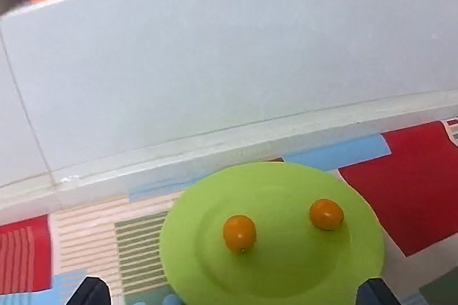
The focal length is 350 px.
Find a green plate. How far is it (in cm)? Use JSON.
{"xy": [299, 280], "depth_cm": 31.2}
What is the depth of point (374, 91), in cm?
44.1
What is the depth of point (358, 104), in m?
0.448
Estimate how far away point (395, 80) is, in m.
0.440
